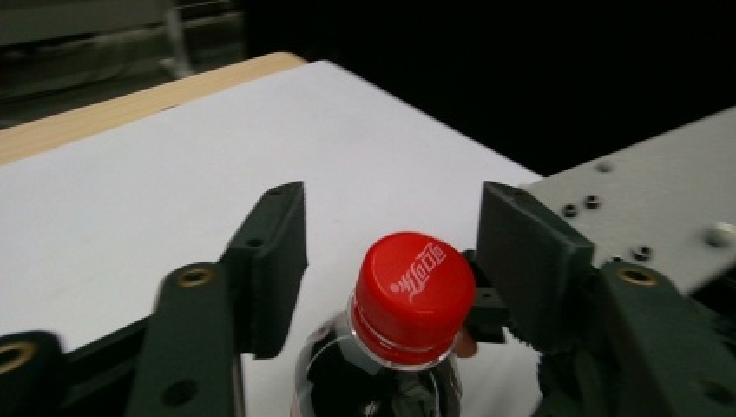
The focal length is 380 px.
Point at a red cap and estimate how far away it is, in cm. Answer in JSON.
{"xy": [415, 287], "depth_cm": 11.4}
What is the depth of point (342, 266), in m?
0.339
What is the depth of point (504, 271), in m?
0.100
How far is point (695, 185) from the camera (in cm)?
12.6
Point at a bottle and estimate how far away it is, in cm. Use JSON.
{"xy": [401, 351], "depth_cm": 12.0}
